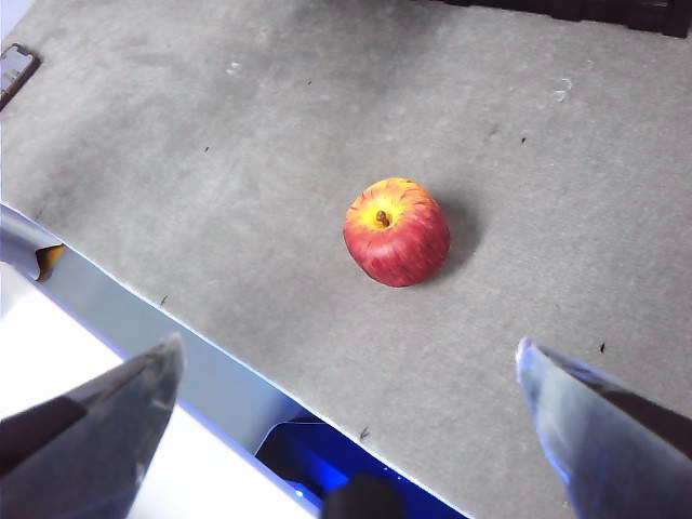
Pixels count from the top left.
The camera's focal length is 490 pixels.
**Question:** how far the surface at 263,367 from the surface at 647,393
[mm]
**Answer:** Looks like 259 mm.

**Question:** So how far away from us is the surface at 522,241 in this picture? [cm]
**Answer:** 34.9 cm or so.

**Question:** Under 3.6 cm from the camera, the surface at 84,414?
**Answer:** no

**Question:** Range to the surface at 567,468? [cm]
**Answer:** 11.1 cm or so.

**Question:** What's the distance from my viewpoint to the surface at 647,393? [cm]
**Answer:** Roughly 28.8 cm from the viewpoint.

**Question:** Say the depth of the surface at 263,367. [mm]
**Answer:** That's 379 mm.

